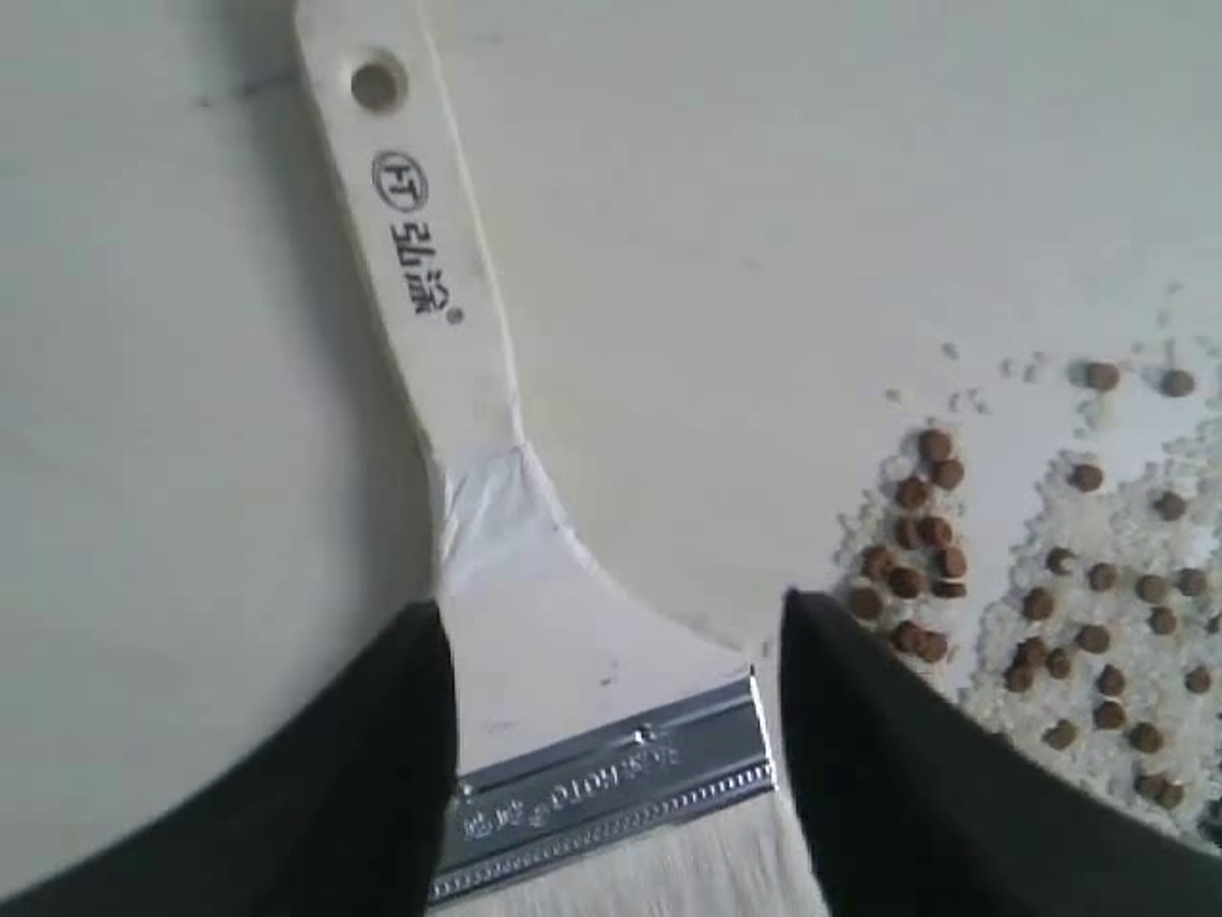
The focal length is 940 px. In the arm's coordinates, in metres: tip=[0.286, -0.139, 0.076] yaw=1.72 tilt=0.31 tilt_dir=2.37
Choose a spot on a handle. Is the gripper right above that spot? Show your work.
Handle: at (371, 65)
Going straight down, the gripper lands at: (524, 511)
Offset right in the picture ≈ -0.027 m
Offset up in the picture ≈ 0.086 m
Picture right, in the arm's axes = (cos(yaw), sin(yaw)) = (cos(1.72), sin(1.72)) = (-0.149, 0.989)
Picture up, in the arm's axes = (-sin(yaw), cos(yaw)) = (-0.989, -0.149)
Move = offset right × picture right + offset up × picture up = -0.027 × (-0.149, 0.989) + 0.086 × (-0.989, -0.149) = (-0.081, -0.040) m
Target = tip + move = (0.286, -0.139) + (-0.081, -0.040) = (0.205, -0.179) m
Length of the move = √((-0.081)² + (-0.040)²) = 0.090 m
Lined up (within 0.02 m)? 0.090 ≥ 0.02, so no
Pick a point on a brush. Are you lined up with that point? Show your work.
Brush: at (613, 726)
Going straight down, the gripper lands at: (524, 511)
Offset right in the picture ≈ 0.018 m
Offset up in the picture ≈ -0.047 m
Picture right, in the arm's axes = (cos(yaw), sin(yaw)) = (cos(1.72), sin(1.72)) = (-0.149, 0.989)
Picture up, in the arm's axes = (-sin(yaw), cos(yaw)) = (-0.989, -0.149)
Move = offset right × picture right + offset up × picture up = 0.018 × (-0.149, 0.989) + (-0.047) × (-0.989, -0.149) = (0.044, 0.025) m
Target = tip + move = (0.286, -0.139) + (0.044, 0.025) = (0.330, -0.114) m
Length of the move = √(0.044² + 0.025²) = 0.051 m
Lined up (within 0.02 m)? 0.051 ≥ 0.02, so no
